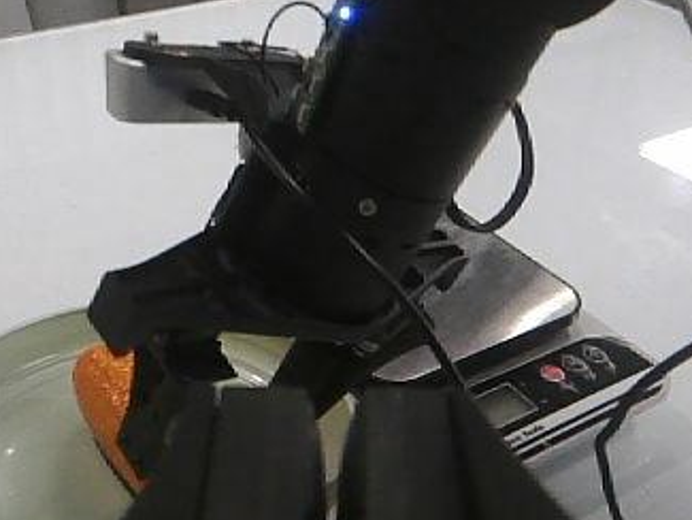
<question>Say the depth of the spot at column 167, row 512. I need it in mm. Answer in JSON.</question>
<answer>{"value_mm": 87}</answer>
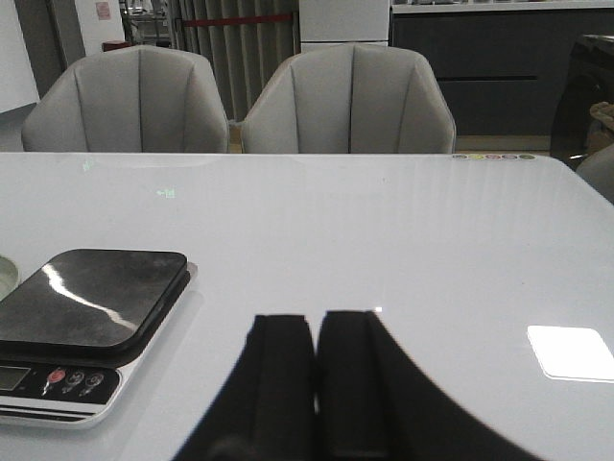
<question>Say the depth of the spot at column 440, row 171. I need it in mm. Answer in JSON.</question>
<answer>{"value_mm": 769}</answer>
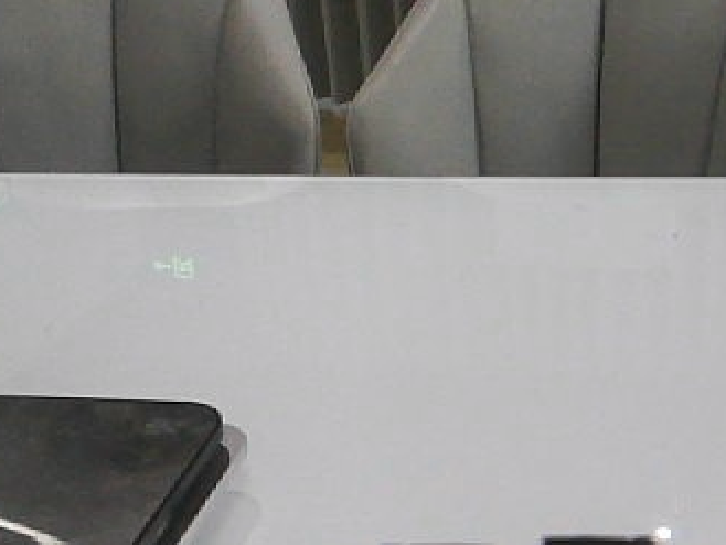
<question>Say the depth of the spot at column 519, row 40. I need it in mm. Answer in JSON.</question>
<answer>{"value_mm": 1143}</answer>
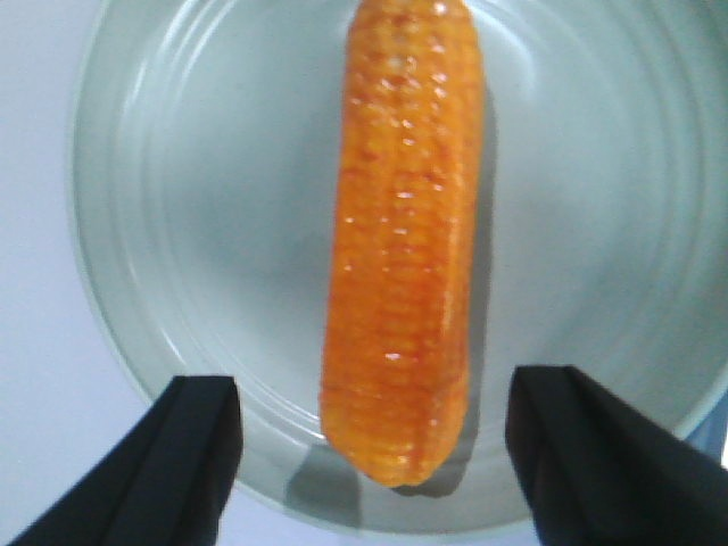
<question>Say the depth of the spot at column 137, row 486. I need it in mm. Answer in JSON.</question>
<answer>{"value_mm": 81}</answer>
